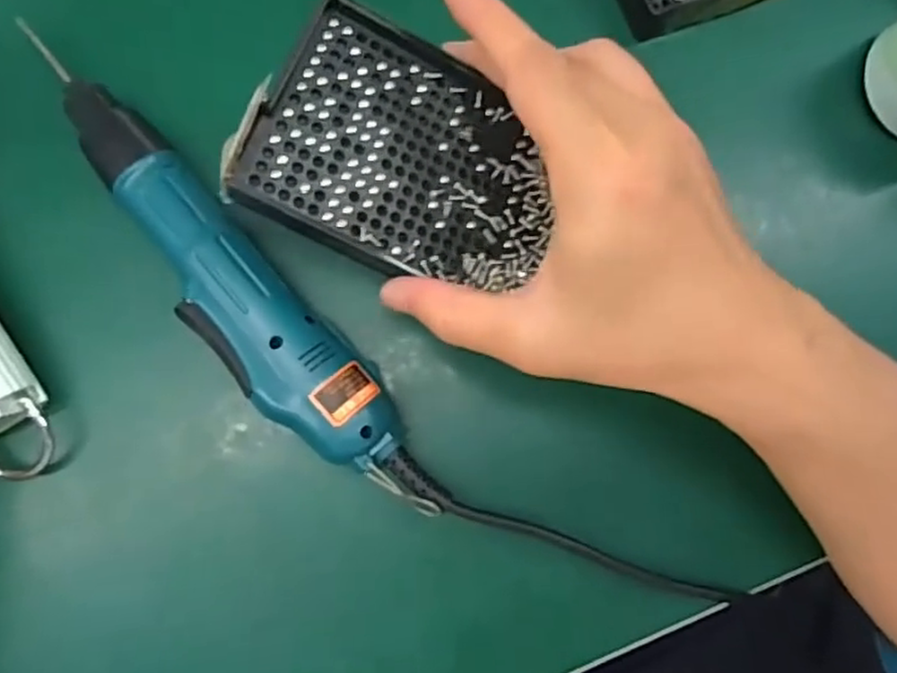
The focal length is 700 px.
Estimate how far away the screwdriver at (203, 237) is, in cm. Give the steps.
Opposite edges: (57, 75), (442, 504)
Physical span across the view ~ 25.0 cm
Span in the image = sqrt((442 - 57)**2 + (504 - 75)**2) = 576 px
Distance from the camera = focal length * physical span / span in the image = 700 * 25.0 / 576 = 30.4 cm
